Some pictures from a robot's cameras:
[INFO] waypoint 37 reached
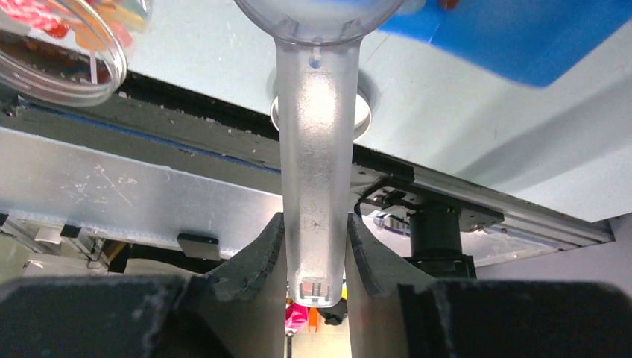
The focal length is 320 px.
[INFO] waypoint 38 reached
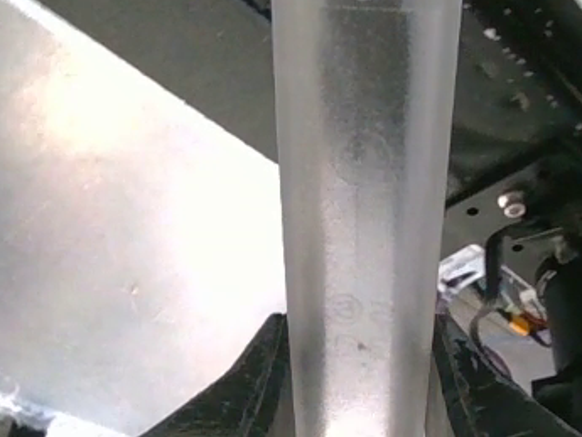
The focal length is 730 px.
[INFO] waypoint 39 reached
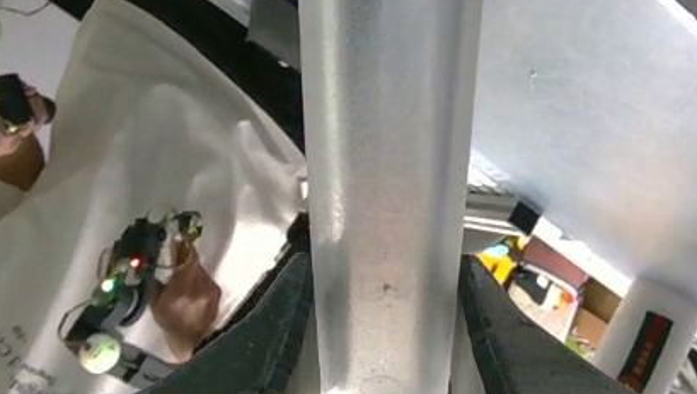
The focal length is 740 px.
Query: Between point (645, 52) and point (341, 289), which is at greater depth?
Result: Point (645, 52)
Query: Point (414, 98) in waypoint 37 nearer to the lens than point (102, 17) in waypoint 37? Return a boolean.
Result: False
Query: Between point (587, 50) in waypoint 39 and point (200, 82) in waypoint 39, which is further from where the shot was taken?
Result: Point (200, 82) in waypoint 39
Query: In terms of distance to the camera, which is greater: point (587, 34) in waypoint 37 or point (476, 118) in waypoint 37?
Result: Point (476, 118) in waypoint 37
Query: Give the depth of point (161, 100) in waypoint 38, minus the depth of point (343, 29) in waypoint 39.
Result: 0.229 metres
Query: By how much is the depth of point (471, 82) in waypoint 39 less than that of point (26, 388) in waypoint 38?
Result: 0.458 metres
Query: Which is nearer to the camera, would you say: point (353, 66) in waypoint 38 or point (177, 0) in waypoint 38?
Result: Point (353, 66) in waypoint 38
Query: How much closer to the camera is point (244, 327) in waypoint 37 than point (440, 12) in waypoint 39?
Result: 0.034 metres
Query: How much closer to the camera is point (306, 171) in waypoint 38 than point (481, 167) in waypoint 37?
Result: 0.246 metres
